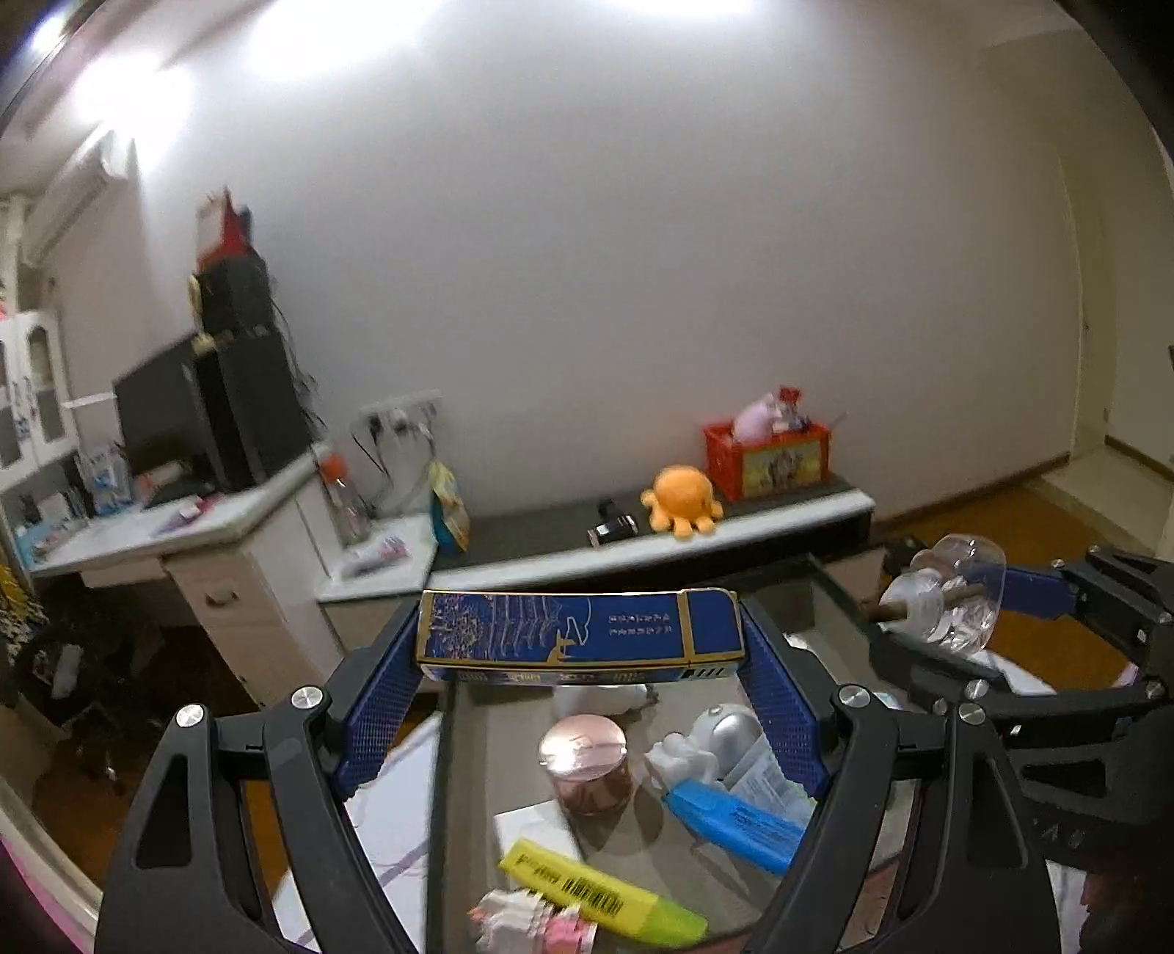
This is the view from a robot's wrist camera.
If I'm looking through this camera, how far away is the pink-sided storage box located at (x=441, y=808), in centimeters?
18.2
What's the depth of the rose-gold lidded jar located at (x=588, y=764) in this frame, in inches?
7.6
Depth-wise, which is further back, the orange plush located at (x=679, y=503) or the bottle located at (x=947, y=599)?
orange plush
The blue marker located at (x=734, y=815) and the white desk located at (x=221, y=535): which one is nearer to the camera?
blue marker
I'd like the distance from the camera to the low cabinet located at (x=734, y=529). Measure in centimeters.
103.5
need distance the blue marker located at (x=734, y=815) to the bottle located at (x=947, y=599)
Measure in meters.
0.127
